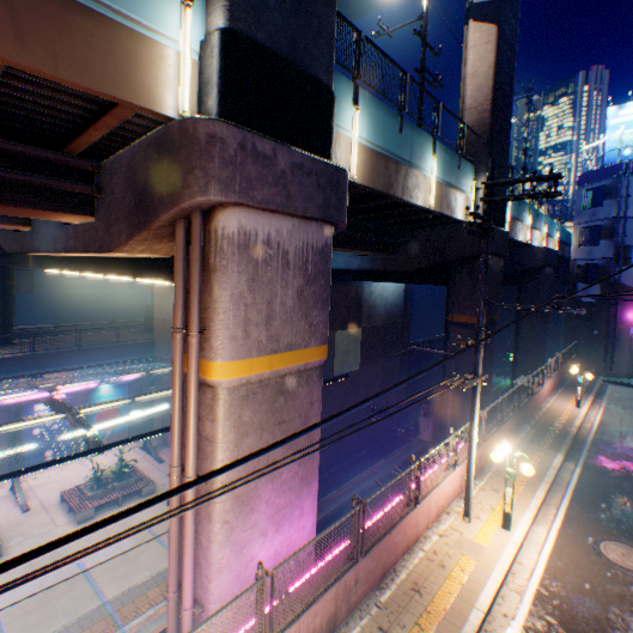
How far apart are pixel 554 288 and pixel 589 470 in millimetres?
56729

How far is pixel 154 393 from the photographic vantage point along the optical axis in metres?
17.6

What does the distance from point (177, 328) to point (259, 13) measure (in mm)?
5923

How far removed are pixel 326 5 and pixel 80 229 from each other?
25.3 feet

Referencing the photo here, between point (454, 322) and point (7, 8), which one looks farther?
point (454, 322)

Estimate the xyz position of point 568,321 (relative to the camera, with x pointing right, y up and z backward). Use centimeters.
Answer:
(2118, -31, -3252)

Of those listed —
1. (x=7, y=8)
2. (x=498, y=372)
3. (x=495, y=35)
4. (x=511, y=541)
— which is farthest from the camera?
(x=498, y=372)

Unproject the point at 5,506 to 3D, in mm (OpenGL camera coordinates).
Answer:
(-16139, -9792, -20225)

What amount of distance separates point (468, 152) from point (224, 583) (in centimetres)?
1806

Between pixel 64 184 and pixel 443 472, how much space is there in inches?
486

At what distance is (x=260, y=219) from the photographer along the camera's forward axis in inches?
280

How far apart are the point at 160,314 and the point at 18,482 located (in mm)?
12300

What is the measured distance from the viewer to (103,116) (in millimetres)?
6389

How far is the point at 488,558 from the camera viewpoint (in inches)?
384

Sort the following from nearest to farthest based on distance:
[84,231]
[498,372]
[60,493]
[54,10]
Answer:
[54,10] < [84,231] < [60,493] < [498,372]

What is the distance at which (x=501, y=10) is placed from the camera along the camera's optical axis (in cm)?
1606

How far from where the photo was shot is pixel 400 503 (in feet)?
33.0

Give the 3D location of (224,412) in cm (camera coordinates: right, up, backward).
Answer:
(-171, -175, -716)

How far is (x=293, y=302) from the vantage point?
26.4 feet

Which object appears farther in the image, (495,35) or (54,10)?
(495,35)

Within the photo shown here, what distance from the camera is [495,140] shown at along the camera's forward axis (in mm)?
16969

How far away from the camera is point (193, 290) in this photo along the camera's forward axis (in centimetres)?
677

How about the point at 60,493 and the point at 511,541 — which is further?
the point at 60,493
